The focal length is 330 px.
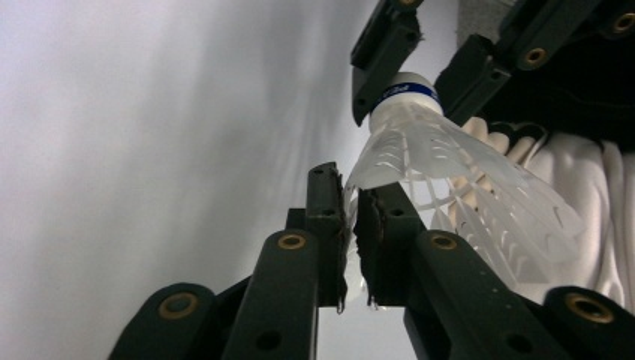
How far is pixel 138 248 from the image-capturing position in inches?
6.03

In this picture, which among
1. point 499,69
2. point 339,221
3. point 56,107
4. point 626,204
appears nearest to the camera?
point 339,221

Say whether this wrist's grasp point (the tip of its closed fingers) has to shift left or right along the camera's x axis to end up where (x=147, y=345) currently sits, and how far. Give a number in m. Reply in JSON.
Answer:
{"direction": "left", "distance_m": 0.035}

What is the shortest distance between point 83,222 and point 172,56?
0.310 ft

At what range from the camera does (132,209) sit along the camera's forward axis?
0.155 metres

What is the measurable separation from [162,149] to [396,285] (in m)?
0.135

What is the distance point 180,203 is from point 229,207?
0.079 ft

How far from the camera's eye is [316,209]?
84 millimetres

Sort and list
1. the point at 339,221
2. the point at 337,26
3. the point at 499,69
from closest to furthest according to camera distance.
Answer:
the point at 339,221
the point at 499,69
the point at 337,26

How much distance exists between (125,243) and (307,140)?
106mm

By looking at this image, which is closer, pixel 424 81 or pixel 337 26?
pixel 424 81

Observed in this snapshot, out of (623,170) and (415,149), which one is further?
(623,170)

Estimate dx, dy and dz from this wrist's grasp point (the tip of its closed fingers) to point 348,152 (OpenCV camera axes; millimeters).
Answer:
(9, -24, 80)

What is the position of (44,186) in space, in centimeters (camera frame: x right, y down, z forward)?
(-12.4, 0.3, 14.6)

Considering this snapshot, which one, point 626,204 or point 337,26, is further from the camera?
point 626,204

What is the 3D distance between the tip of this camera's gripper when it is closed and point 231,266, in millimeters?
81

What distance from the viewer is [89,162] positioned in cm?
15.3

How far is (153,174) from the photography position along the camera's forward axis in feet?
0.527

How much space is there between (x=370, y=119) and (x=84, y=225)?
13.7 centimetres

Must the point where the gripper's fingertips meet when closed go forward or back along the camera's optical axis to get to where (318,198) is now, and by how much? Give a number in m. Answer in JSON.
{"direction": "back", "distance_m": 0.024}

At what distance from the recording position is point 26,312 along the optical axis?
13.7 centimetres

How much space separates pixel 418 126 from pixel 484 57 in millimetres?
42

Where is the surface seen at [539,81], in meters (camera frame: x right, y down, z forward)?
(0.215, -0.095, 0.312)

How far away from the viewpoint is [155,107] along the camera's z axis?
0.166 metres

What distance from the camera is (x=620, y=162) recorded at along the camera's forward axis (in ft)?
0.846

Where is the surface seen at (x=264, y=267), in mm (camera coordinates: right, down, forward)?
(-11, 17, 65)

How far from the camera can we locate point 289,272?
2.50 inches
